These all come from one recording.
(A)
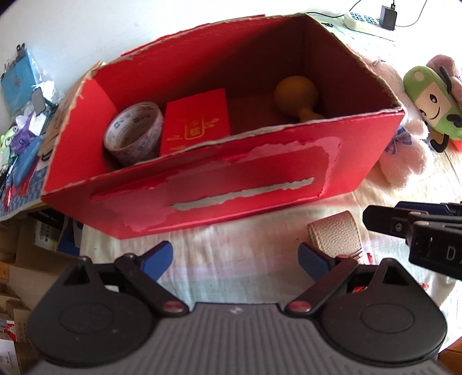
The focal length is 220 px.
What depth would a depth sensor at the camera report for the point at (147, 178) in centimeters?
12.4 cm

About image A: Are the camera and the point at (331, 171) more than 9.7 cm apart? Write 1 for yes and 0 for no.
1

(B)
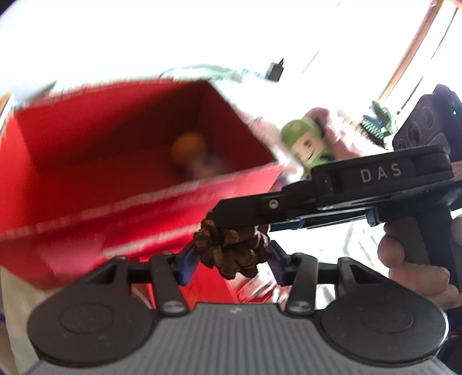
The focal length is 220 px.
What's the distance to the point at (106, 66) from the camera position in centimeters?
46.3 cm

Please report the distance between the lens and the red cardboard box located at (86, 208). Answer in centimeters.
24.0 cm

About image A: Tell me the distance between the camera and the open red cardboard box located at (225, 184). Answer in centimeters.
15.1 cm

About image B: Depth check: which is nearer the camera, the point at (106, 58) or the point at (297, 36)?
the point at (106, 58)

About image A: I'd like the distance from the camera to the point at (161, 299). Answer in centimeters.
6.4 cm

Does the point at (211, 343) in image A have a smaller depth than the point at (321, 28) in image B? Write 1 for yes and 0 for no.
1

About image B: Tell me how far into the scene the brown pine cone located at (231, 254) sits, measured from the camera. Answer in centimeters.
11.9 cm

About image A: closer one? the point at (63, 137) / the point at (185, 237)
the point at (63, 137)

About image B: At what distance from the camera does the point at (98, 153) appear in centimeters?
28.2 cm

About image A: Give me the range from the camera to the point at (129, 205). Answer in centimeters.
15.5 cm

